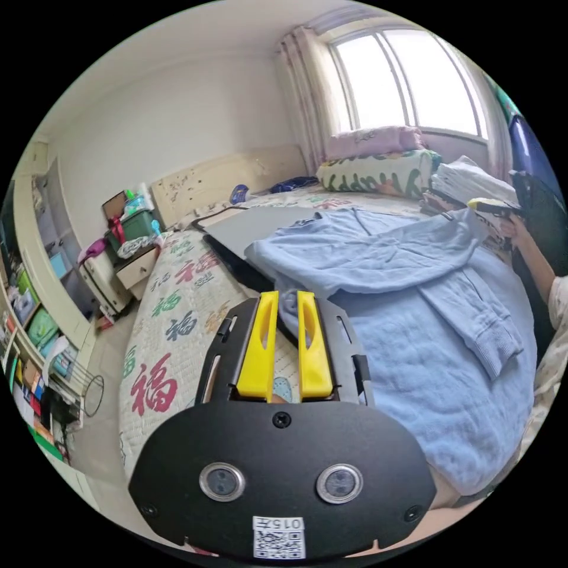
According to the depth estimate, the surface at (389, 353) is 15.0 cm from the camera.
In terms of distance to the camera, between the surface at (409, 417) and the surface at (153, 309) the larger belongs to the surface at (153, 309).
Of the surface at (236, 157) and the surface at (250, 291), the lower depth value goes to the surface at (250, 291).
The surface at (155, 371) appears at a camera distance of 21.2 cm.
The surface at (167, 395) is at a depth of 17.6 cm.
